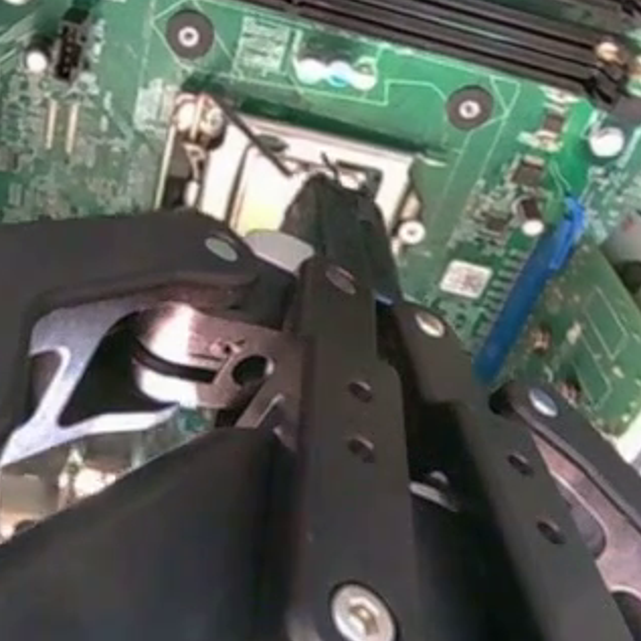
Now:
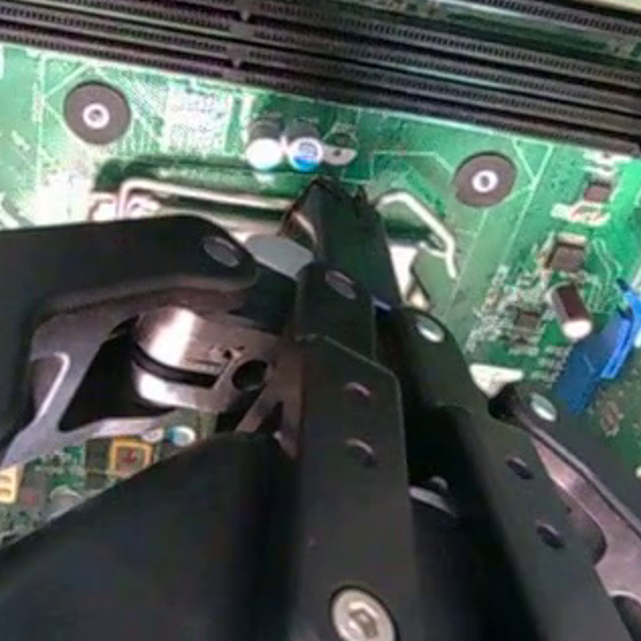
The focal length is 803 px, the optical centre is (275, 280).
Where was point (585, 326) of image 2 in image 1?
[538, 226]
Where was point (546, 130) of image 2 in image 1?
[515, 69]
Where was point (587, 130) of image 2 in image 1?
[544, 71]
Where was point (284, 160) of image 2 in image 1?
[322, 80]
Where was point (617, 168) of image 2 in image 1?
[568, 107]
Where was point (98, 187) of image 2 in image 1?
[183, 91]
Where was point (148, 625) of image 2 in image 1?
on the gripper
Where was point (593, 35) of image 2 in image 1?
[552, 1]
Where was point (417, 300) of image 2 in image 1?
[412, 205]
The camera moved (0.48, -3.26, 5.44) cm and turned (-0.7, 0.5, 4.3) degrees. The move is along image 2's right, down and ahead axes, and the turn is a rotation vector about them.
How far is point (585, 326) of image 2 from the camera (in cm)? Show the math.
In image 1: (538, 226)
Lens distortion: small
Without the rotation = (538, 226) rotated by (0.7, -0.5, -4.3) degrees = (525, 197)
Disparity in y = 197 − 326 = -129 px
Pixels from centre = 197 − 280 = -83 px
Depth = (focal length × move down − pixels from centre × move ahead) / disparity = (803 × (-3.26) − (-83) × 5.44) / (-129) = (-2617.78 − (-451.52)) / (-129) = -2166.26 / (-129) = 16.8 cm
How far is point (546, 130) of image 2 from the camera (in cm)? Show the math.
In image 1: (515, 69)
Lens distortion: small
Without the rotation = (515, 69) rotated by (0.7, -0.5, -4.3) degrees = (491, 42)
Disparity in y = 42 − 130 = -88 px
Pixels from centre = 42 − 280 = -238 px
Depth = (focal length × move down − pixels from centre × move ahead) / disparity = (803 × (-3.26) − (-238) × 5.44) / (-88) = (-2617.78 − (-1294.72)) / (-88) = -1323.06 / (-88) = 15.0 cm
